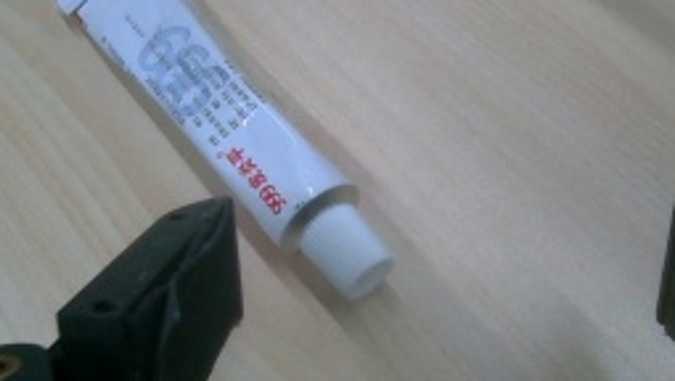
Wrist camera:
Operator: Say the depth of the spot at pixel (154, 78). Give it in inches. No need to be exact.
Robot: Around 6 in.
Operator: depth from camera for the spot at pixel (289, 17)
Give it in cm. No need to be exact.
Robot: Around 17 cm.
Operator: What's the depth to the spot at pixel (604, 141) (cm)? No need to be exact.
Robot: Around 14 cm.
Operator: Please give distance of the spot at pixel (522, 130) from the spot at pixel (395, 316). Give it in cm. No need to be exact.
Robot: Around 6 cm.
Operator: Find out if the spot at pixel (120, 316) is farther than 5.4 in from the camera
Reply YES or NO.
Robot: NO.
